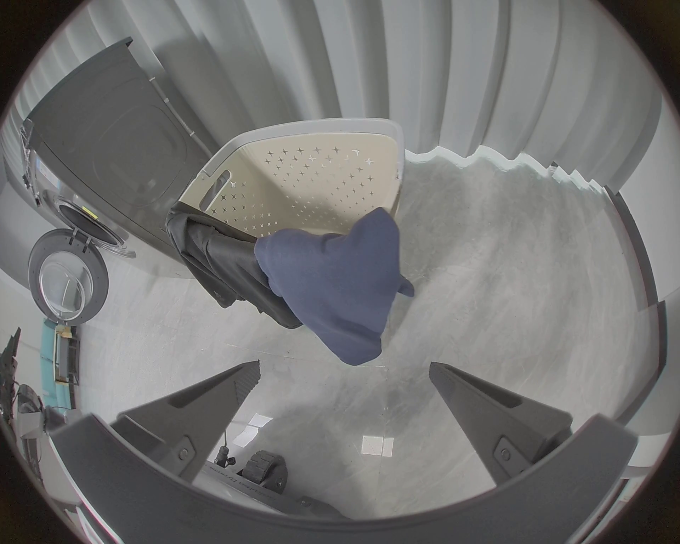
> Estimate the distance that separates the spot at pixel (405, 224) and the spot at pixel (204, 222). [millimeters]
530 mm
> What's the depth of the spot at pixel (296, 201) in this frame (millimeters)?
499 mm
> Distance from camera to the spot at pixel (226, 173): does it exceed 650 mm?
no
